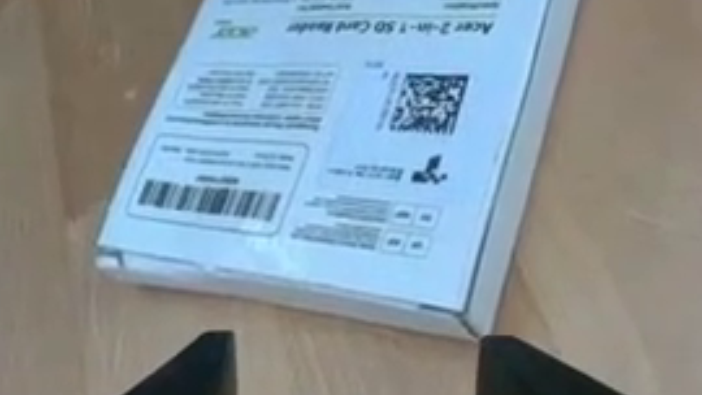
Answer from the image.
camera range to the spot at pixel column 638, row 68 - 15.8 centimeters.
distant one of the spot at pixel column 484, row 253, the spot at pixel column 32, row 271 - The spot at pixel column 32, row 271.
the spot at pixel column 292, row 146 camera range - 17.0 centimeters.
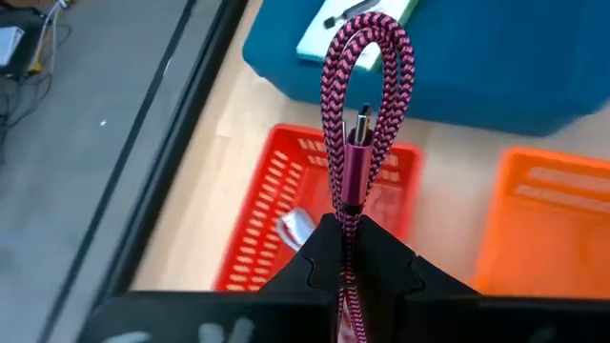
camera range to the spot at pixel column 23, row 51 - 229.3 centimeters.
distant one of the spot at pixel column 18, row 304, the spot at pixel column 222, row 84 - The spot at pixel column 18, row 304.
the spot at pixel column 330, row 277 camera range - 6.3 centimeters.
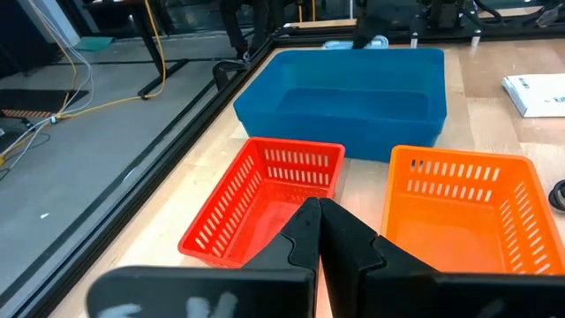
camera range to the spot at pixel column 518, row 258 - 21.9 centimeters.
distant one of the spot at pixel column 182, row 106, the spot at pixel column 196, row 236 - The spot at pixel column 182, row 106.
the spot at pixel column 207, row 71 camera range - 281.8 centimeters.
